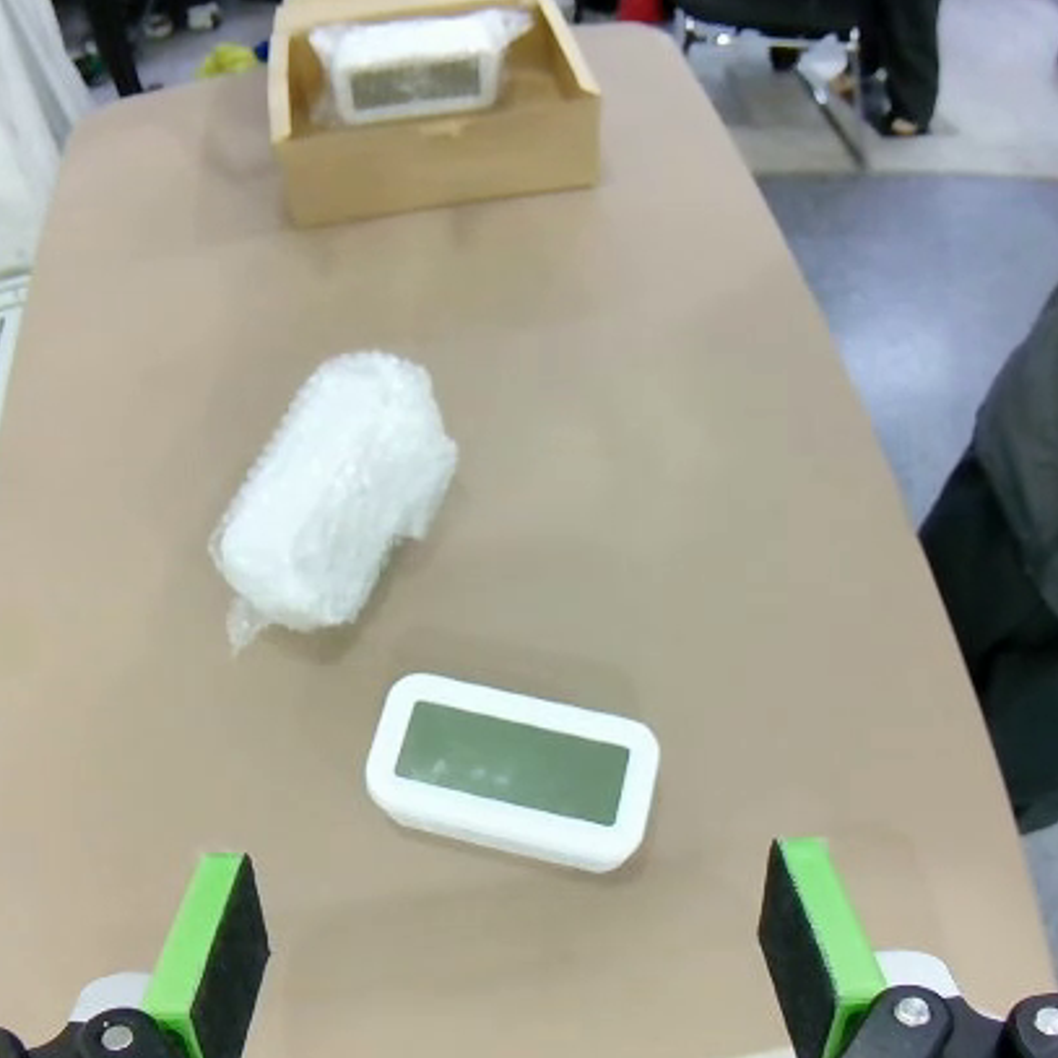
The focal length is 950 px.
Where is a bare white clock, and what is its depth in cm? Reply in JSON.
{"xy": [513, 770], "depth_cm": 44.4}
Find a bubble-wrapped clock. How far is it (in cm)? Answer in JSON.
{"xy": [339, 495], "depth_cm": 48.1}
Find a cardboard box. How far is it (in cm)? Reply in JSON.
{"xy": [432, 162], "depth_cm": 65.3}
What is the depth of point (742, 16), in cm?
173.4
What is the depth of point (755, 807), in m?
0.476
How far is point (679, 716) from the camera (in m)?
0.502
